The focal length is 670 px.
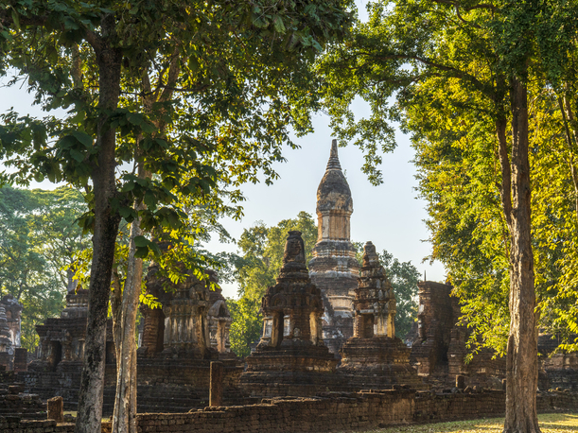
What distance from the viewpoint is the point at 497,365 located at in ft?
88.3

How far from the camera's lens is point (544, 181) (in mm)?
15397

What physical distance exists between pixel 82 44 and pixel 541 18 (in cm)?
706

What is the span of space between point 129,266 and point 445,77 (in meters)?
7.61

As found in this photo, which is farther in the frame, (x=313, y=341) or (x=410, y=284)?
(x=410, y=284)

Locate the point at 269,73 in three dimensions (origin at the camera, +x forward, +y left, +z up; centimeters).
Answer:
(1117, 33, 237)

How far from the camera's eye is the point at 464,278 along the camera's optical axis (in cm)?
2107

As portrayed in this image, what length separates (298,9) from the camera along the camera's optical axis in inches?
300

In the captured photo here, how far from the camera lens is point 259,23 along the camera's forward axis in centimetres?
697

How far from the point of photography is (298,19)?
7.40 m

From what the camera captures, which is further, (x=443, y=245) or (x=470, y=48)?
(x=443, y=245)

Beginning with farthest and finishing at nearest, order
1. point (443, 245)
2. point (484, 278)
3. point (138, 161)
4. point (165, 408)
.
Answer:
point (443, 245) → point (484, 278) → point (165, 408) → point (138, 161)

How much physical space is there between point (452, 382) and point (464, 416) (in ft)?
30.7

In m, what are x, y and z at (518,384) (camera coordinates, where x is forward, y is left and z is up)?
(12.05, -4.14, -3.03)

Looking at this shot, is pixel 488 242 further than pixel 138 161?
Yes

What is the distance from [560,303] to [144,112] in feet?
54.7

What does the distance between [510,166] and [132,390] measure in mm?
8593

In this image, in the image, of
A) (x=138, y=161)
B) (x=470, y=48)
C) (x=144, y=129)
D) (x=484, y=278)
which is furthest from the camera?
(x=484, y=278)

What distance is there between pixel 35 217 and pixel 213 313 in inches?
775

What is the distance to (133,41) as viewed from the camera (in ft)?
24.7

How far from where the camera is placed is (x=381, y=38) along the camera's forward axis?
44.2ft

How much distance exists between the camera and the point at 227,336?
27.5 metres

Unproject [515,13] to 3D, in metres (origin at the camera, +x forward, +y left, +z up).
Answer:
(10.43, -3.51, 3.15)
